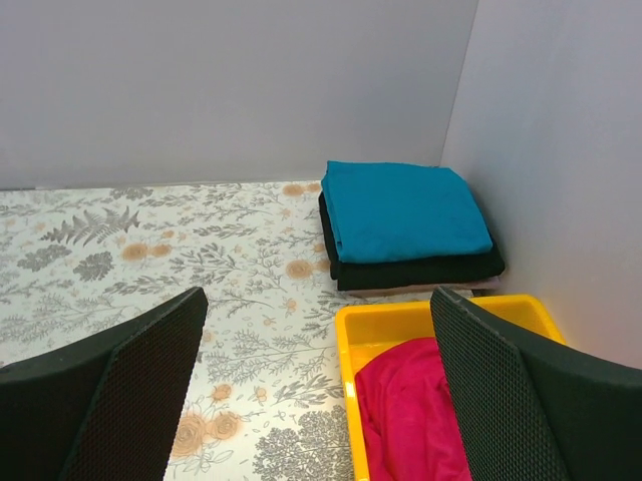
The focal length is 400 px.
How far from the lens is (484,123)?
0.607 metres

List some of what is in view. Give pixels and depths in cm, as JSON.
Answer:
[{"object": "tray", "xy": [346, 336], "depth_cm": 43.2}]

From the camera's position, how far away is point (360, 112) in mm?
711

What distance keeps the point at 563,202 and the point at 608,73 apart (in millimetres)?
135

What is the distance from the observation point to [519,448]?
0.083 meters

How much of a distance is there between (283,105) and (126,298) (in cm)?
40.6

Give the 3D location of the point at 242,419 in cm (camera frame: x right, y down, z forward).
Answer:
(-8.6, 19.0, 42.8)

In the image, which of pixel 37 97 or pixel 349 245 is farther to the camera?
pixel 37 97

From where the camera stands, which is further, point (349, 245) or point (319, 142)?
point (319, 142)

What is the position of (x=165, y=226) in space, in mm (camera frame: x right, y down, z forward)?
(-263, -30, 661)

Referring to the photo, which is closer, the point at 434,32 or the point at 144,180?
the point at 434,32

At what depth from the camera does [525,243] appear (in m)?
0.517

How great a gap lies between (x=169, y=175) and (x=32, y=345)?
389 mm

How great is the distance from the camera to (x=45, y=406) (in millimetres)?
64

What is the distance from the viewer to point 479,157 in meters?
0.627

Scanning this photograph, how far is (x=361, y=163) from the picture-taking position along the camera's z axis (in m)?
0.636

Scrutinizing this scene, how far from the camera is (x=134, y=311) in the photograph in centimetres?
53.4

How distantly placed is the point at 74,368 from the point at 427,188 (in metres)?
0.561
